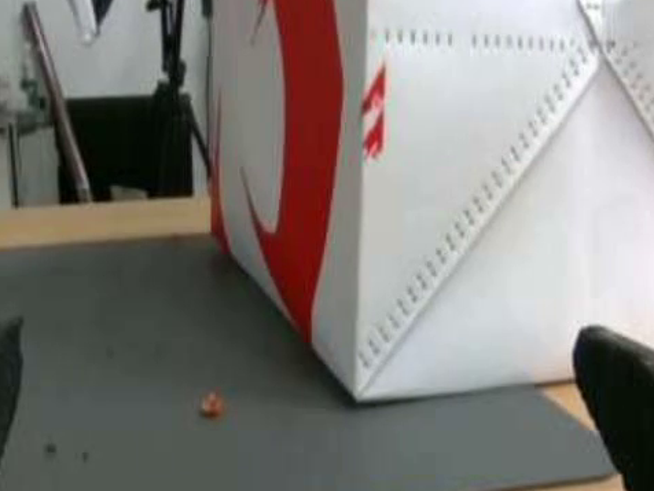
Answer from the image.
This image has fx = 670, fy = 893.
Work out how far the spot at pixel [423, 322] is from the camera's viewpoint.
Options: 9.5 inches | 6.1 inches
9.5 inches
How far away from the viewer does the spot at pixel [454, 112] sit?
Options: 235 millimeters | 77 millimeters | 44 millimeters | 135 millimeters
235 millimeters
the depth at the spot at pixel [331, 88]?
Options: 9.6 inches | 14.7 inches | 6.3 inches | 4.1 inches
9.6 inches
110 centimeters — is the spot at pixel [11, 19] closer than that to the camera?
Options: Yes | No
No
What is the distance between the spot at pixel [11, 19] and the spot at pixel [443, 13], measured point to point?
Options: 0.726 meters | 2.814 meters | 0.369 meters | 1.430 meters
2.814 meters
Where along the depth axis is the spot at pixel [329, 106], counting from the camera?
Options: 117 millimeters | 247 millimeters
247 millimeters
